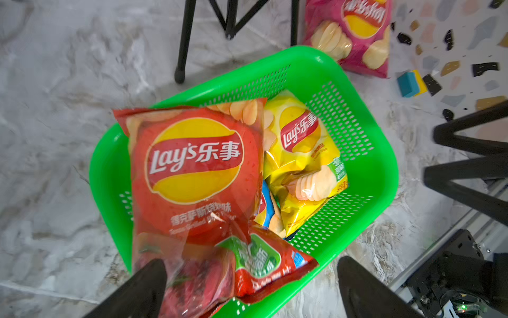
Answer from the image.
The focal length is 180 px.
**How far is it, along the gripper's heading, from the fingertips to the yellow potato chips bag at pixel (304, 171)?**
Looks like 16.3 cm.

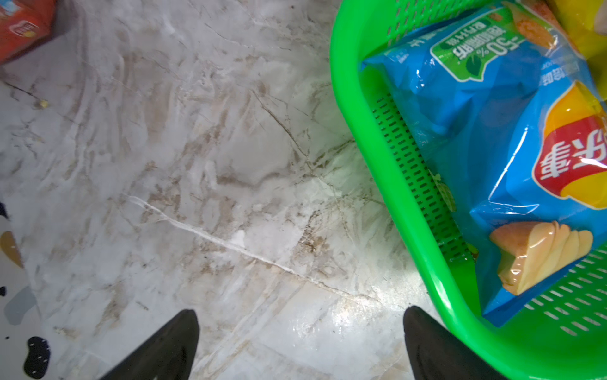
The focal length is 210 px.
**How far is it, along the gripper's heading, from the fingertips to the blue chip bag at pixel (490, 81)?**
Looks like 8.2 cm.

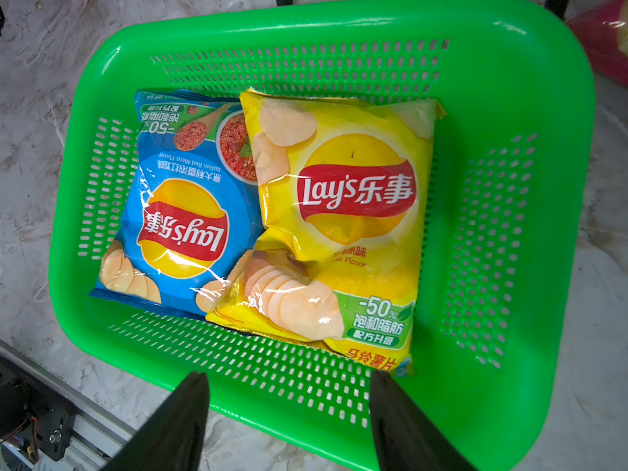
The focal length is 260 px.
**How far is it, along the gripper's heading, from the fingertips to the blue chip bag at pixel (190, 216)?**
Looks like 14.0 cm.

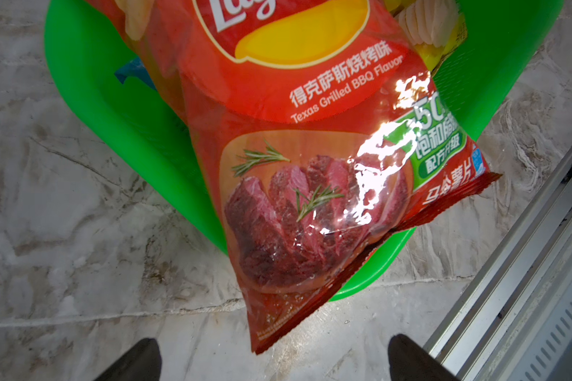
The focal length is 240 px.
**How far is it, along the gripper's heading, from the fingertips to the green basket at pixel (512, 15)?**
Looks like 21.6 cm.

